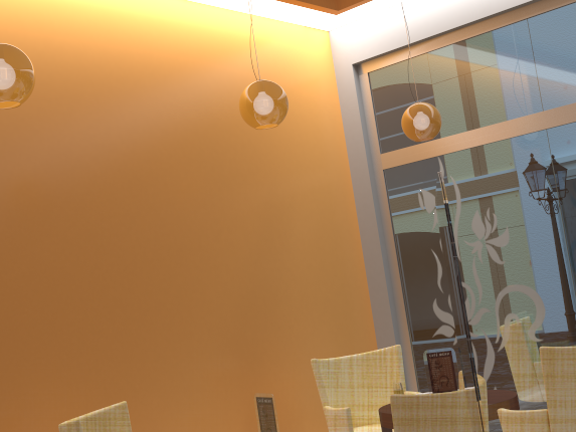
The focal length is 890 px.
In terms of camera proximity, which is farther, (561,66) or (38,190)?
(561,66)

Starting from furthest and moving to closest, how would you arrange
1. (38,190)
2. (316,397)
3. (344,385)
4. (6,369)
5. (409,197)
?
(409,197)
(316,397)
(344,385)
(38,190)
(6,369)

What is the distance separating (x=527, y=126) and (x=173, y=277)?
3.09 metres

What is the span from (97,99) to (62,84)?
285 mm

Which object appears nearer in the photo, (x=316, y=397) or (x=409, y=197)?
(x=316, y=397)

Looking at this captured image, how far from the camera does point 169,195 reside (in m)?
6.43

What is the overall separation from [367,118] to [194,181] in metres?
2.18

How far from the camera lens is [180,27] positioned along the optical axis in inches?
269

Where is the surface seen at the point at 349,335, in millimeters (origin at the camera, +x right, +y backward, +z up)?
(531, -7780, -1037)

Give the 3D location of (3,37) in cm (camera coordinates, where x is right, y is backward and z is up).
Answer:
(-180, -557, 113)

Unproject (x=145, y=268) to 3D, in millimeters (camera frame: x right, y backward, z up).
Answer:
(-990, -6133, -366)

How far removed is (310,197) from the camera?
770 centimetres

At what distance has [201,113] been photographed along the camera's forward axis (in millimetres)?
6840

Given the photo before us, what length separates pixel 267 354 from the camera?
6.94m

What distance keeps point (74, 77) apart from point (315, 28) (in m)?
2.90

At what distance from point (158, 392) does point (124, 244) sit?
103 cm

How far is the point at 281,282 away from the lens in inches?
284

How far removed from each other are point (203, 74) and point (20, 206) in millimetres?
2069

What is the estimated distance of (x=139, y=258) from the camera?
20.0 ft

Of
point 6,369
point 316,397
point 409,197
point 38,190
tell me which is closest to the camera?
point 6,369

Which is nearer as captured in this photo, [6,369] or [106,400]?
[6,369]

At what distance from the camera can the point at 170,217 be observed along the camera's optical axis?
640 centimetres

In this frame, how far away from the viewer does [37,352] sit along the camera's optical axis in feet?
17.6
